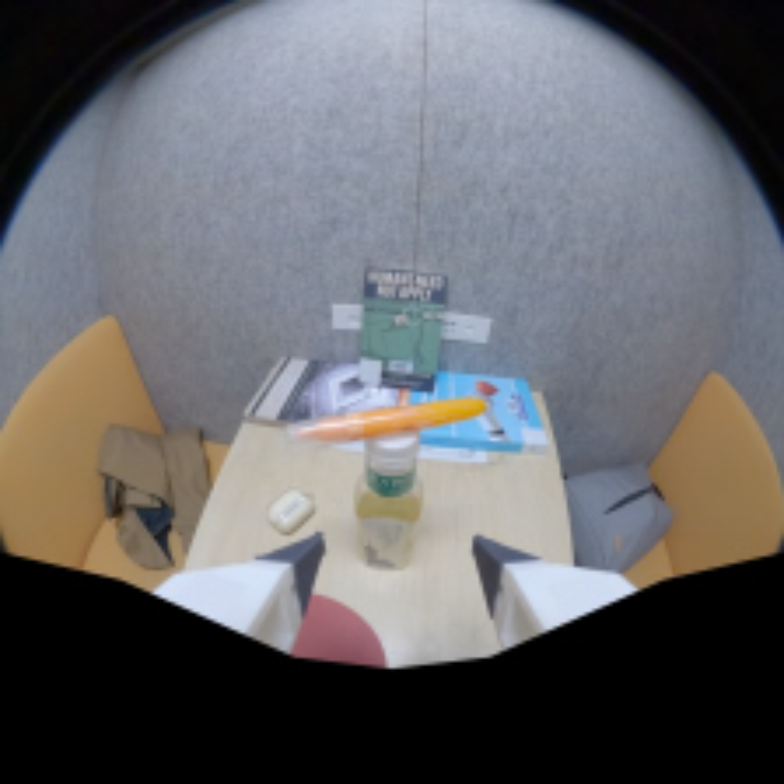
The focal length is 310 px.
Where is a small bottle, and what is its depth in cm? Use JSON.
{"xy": [386, 498], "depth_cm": 23.6}
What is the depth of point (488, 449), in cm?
46.9
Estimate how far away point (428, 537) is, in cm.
35.5
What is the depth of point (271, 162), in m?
0.389
